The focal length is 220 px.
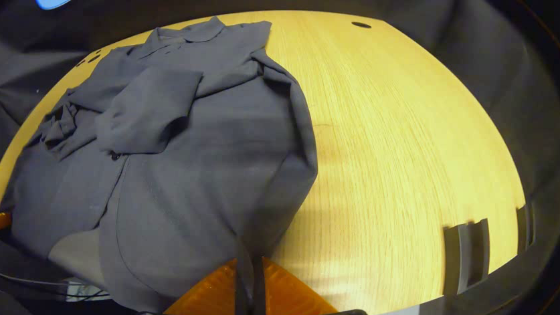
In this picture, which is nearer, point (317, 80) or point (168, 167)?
point (168, 167)

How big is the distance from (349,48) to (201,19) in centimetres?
49.4

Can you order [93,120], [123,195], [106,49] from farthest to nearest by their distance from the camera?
[106,49] > [93,120] > [123,195]

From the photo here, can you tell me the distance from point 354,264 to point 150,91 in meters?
0.25

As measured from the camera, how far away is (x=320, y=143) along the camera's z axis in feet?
0.65

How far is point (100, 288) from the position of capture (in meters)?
0.10

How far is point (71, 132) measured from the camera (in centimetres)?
19.9

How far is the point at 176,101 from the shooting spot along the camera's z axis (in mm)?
191

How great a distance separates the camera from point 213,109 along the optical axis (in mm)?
216

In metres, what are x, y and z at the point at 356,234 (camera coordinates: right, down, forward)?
(0.060, 0.064, 0.147)

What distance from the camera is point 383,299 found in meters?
0.11

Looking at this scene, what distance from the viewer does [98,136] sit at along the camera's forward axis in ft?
0.55

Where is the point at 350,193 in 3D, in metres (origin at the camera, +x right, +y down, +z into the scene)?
(0.058, 0.032, 0.167)

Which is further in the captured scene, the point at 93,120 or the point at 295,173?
the point at 93,120

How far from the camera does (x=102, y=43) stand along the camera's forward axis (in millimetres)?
489

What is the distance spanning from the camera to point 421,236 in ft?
0.46

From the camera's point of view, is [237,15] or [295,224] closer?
[295,224]

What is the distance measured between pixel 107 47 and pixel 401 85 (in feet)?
2.95

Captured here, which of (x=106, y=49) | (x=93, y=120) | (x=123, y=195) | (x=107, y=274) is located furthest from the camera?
(x=106, y=49)

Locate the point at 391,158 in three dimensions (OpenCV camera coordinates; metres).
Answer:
(0.109, -0.001, 0.189)

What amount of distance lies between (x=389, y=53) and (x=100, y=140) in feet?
1.63

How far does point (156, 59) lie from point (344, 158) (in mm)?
399

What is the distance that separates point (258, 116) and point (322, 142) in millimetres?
67
